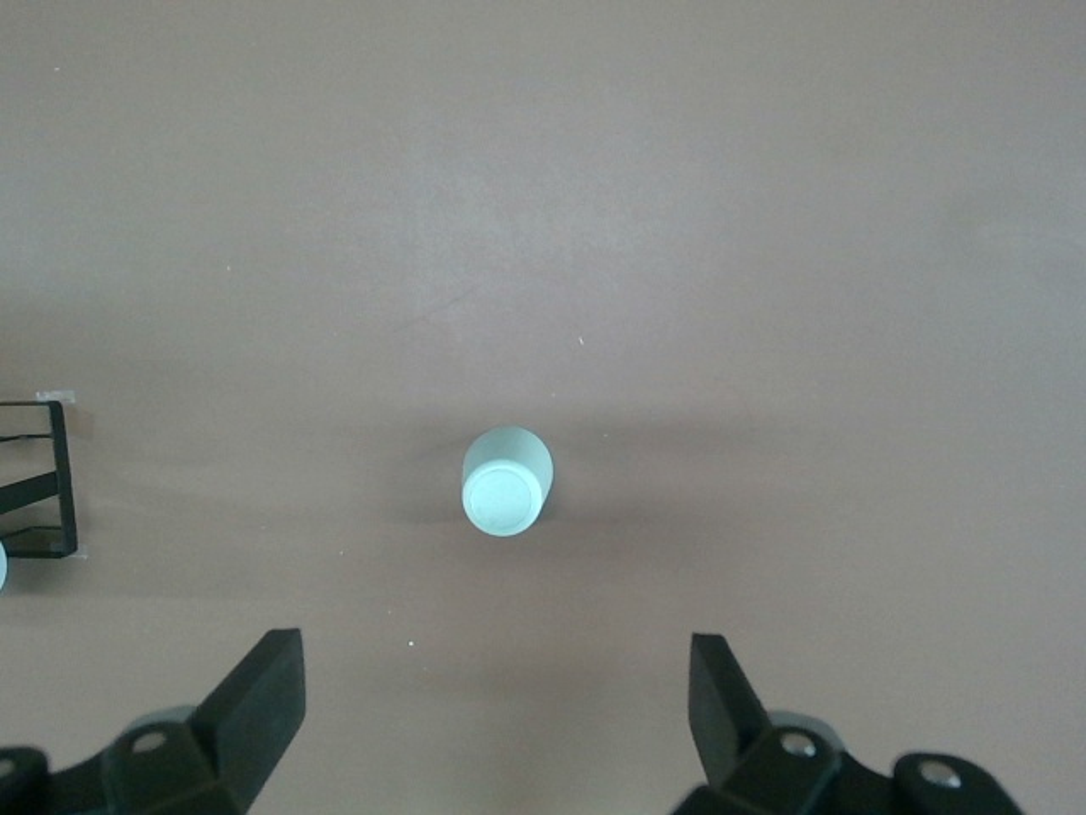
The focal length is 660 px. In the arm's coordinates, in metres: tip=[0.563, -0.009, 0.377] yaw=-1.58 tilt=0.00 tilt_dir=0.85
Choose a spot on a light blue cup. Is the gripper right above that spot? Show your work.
Light blue cup: pixel (506, 462)
Spot straight below the gripper: (530, 431)
Offset right in the image ≈ -0.015 m
Offset up in the image ≈ -0.010 m
Image right, in the arm's axes = (cos(yaw), sin(yaw)) = (cos(-1.58), sin(-1.58)) = (-0.009, -1.000)
Image up, in the arm's axes = (-sin(yaw), cos(yaw)) = (1.000, -0.009)
Move = offset right * image right + offset up * image up = -0.015 * (-0.009, -1.000) + (-0.010) * (1.000, -0.009) = (-0.010, 0.015) m
Goal = tip + move = (0.563, -0.009) + (-0.010, 0.015) = (0.553, 0.006) m
Length of the move = sqrt((-0.010)^2 + 0.015^2) = 0.018 m
Lined up (within 0.02 m)? 0.018 < 0.02, so yes
